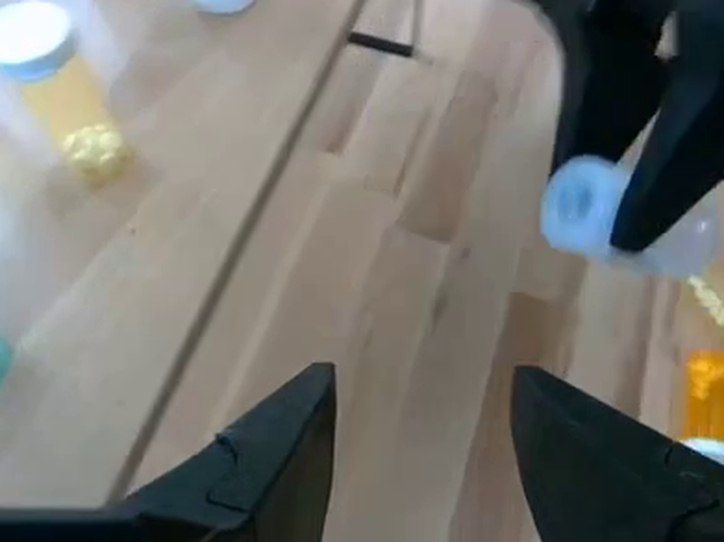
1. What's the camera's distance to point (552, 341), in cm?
36.1
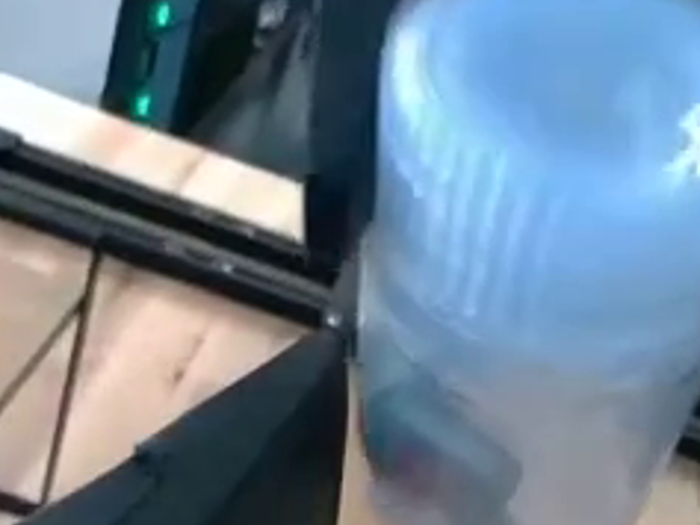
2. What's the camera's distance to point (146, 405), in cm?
59.6
